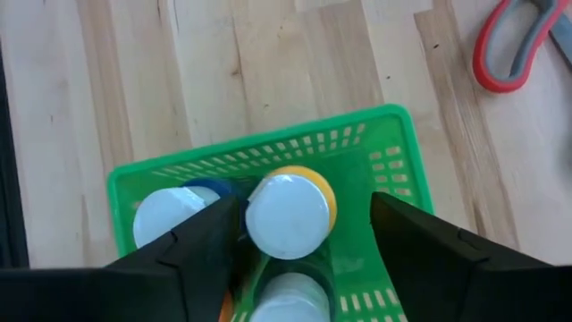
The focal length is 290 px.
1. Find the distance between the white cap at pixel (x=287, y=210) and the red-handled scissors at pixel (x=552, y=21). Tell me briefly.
0.199 m or so.
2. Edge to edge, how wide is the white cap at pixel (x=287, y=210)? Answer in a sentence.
It's about 0.027 m across.
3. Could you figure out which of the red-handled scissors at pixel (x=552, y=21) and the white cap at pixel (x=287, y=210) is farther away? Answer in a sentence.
The red-handled scissors are farther.
